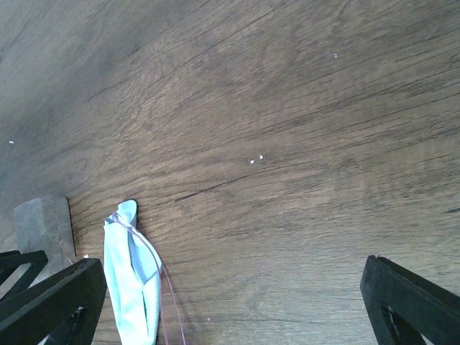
<question>Is the light blue cloth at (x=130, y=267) inside 360 mm of the manipulator's finger tips? Yes or no?</question>
<answer>yes</answer>
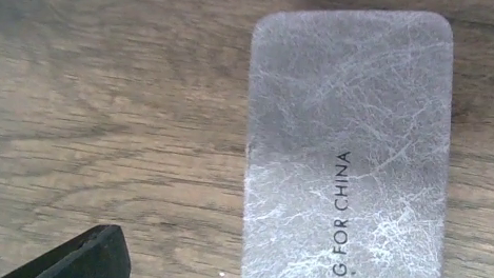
<question>Is the grey case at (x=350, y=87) inside 22 mm of the manipulator's finger tips? Yes or no?</question>
<answer>no</answer>
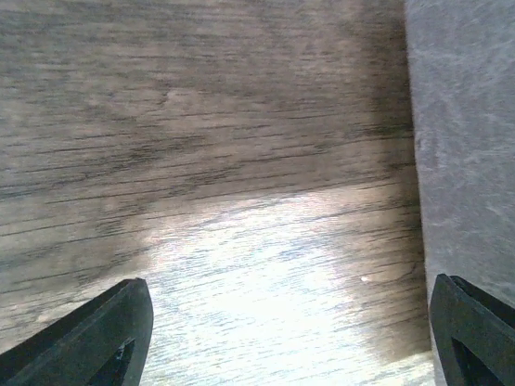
<question>Is the grey case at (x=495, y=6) inside 100 mm of the manipulator's finger tips? Yes or no?</question>
<answer>yes</answer>
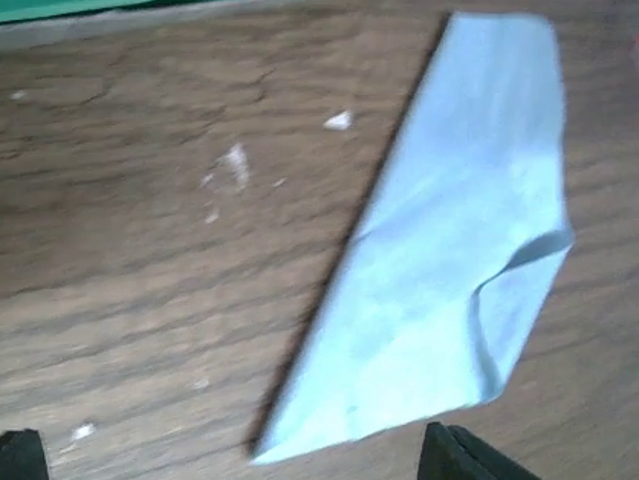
<question>Is the light blue cloth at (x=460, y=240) inside 290 mm of the manipulator's finger tips? Yes or no?</question>
<answer>yes</answer>
